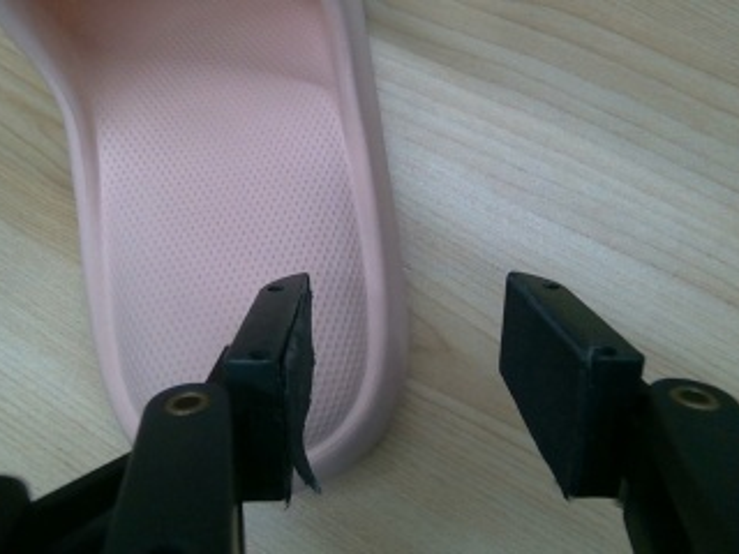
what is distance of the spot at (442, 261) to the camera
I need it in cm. 16.2 cm
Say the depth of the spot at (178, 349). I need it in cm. 12.8 cm
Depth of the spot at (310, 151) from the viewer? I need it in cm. 13.8 cm
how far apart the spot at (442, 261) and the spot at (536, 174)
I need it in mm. 44 mm
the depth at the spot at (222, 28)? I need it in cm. 15.7 cm
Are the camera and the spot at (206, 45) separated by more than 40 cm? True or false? False
